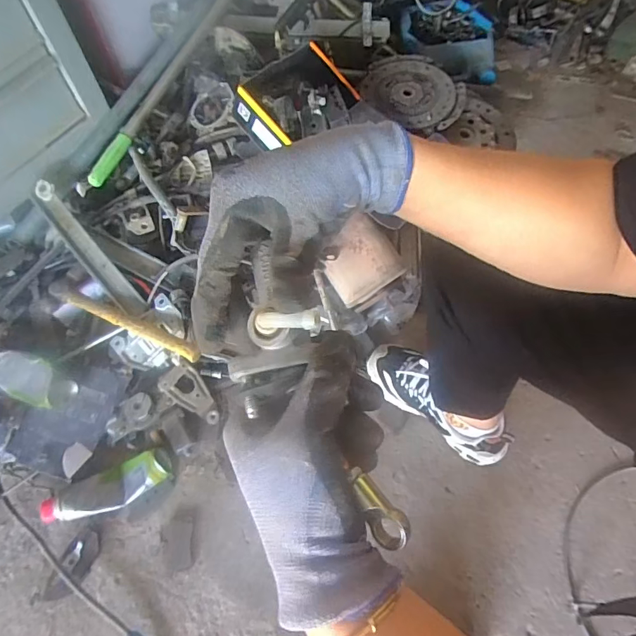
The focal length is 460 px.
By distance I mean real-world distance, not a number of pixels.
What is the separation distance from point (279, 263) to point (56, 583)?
0.74 meters

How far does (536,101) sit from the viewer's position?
45.80 inches

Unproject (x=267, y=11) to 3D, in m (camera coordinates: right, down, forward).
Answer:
(-0.119, -0.727, 1.094)

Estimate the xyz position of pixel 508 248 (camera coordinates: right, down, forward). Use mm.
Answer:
(132, -48, 319)

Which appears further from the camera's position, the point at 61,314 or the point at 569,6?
the point at 569,6

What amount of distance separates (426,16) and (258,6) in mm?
434

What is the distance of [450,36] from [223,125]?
665 mm

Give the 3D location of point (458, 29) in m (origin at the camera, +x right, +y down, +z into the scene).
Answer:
(0.366, -0.752, 1.204)

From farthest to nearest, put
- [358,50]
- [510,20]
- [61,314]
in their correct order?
[510,20] → [358,50] → [61,314]

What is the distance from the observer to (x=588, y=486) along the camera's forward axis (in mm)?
742

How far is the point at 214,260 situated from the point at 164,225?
732 mm

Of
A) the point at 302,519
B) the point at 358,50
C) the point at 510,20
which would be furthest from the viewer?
the point at 510,20

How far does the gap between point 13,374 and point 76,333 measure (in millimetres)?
121

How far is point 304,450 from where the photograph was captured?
214 mm

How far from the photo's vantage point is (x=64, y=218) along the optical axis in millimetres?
904

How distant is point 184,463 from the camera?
0.80 meters

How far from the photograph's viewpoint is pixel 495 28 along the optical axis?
1.26 metres

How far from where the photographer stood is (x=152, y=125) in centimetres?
102.9

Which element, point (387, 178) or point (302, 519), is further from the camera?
point (387, 178)

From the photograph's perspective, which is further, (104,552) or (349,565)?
(104,552)

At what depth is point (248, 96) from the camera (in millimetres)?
861

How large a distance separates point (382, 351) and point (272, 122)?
1.578 ft

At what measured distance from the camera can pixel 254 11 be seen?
3.736 feet
